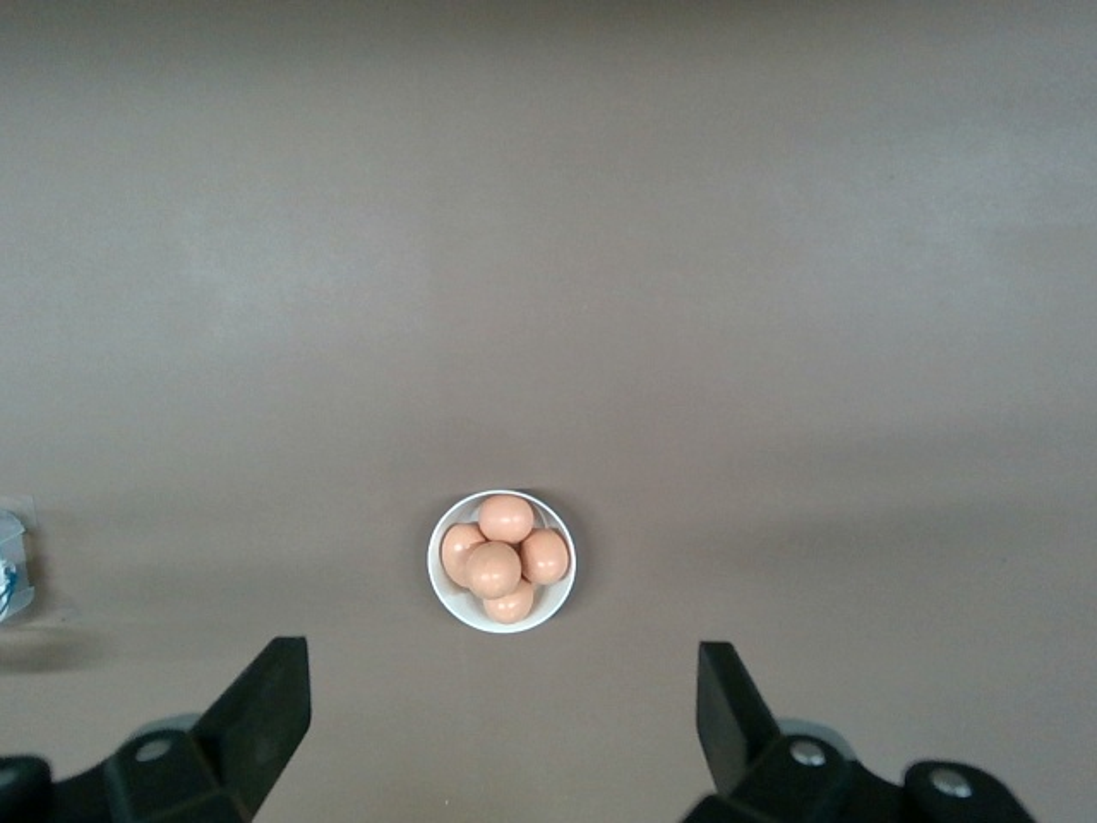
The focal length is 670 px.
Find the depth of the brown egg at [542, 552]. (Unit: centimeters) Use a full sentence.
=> The depth of the brown egg at [542, 552] is 52.3cm.
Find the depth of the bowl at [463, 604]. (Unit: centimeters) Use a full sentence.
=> The depth of the bowl at [463, 604] is 54.2cm.
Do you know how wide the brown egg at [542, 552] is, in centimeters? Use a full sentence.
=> To fit around the brown egg at [542, 552], the fingers should spread 3.8cm.
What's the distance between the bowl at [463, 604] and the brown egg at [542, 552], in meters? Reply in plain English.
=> Straight-line distance, the bowl at [463, 604] to the brown egg at [542, 552]: 0.082m.
